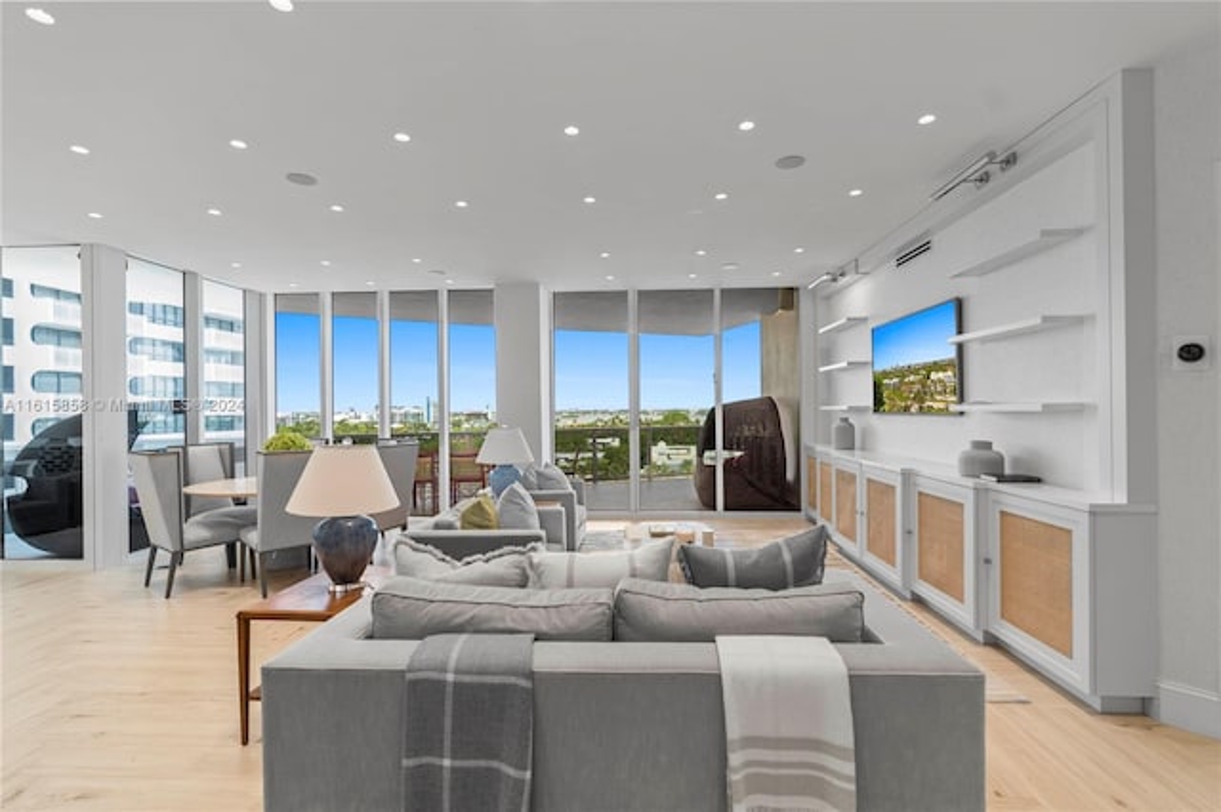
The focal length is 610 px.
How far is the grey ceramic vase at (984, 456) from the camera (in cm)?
357.6
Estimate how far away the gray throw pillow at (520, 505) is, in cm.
353.3
